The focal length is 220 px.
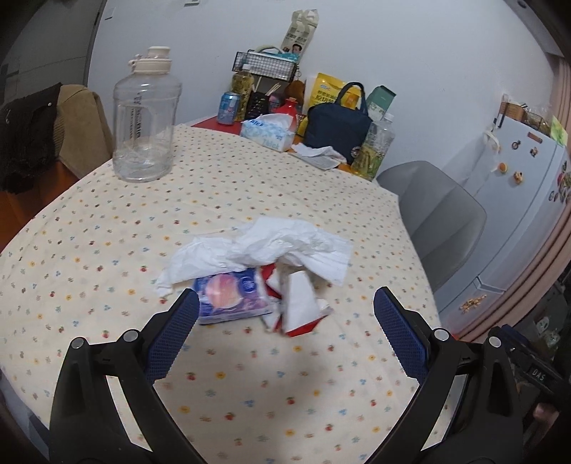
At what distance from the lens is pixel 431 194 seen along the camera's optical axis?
68.2 centimetres

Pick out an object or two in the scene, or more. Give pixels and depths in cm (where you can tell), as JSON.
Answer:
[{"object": "navy bag", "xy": [337, 125], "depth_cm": 64.8}, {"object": "clear water jug", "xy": [145, 117]}, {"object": "tissue box", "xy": [268, 132], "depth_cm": 55.7}, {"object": "table", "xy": [107, 228], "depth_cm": 21.7}, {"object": "purple packet", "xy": [230, 294], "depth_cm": 19.4}]

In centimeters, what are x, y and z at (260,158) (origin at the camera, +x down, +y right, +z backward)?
(-17.2, -6.0, -51.5)

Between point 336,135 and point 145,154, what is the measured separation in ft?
1.893

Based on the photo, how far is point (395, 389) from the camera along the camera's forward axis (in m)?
0.174

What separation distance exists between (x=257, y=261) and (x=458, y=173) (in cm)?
131.8

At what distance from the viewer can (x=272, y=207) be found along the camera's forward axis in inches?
14.49

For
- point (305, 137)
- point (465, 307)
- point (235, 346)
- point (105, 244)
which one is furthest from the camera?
point (465, 307)

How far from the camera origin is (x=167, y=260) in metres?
0.222

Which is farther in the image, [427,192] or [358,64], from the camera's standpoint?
[358,64]

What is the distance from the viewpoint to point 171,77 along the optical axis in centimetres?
25.2

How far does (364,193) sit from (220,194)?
0.376m

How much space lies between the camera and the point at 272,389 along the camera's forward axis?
15.4 cm

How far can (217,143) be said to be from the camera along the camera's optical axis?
1.705ft

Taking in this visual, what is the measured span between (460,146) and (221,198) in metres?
1.295

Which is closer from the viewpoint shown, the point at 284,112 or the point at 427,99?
the point at 284,112

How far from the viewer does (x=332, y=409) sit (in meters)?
0.148

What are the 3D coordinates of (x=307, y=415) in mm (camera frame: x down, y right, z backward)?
(164, 20, -140)
